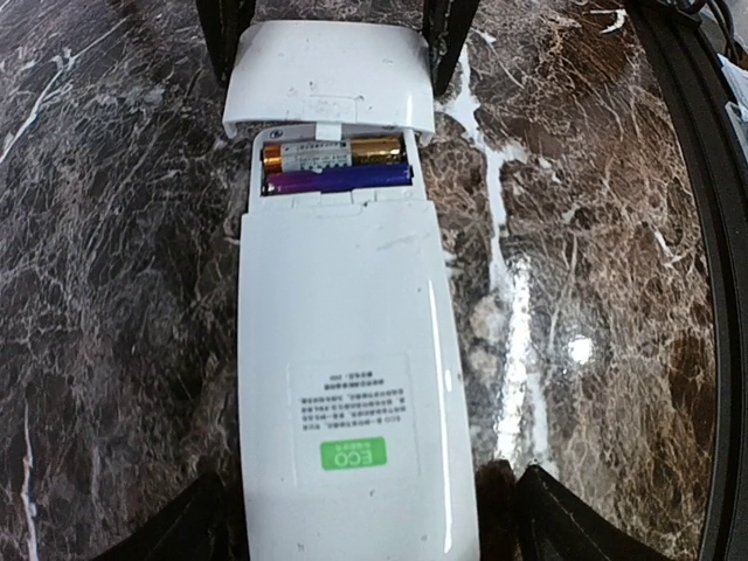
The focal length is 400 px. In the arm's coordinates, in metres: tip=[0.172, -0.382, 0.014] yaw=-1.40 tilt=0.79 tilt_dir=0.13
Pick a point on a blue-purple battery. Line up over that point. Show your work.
Blue-purple battery: pixel (333, 180)
Spot straight below the gripper: (373, 494)
Error right in the image: about -0.010 m
Error up in the image: about 0.084 m
Image right, in the arm's axes = (cos(yaw), sin(yaw)) = (cos(-1.40), sin(-1.40)) = (0.170, -0.985)
Image up, in the arm's axes = (-sin(yaw), cos(yaw)) = (0.985, 0.170)
Move = error right * image right + error up * image up = -0.010 * (0.170, -0.985) + 0.084 * (0.985, 0.170) = (0.081, 0.024) m
Target = tip + move = (0.172, -0.382) + (0.081, 0.024) = (0.253, -0.358) m
Length of the move = sqrt(0.081^2 + 0.024^2) = 0.084 m
Lined up before moving (within 0.02 m)? 0.084 >= 0.02, so no
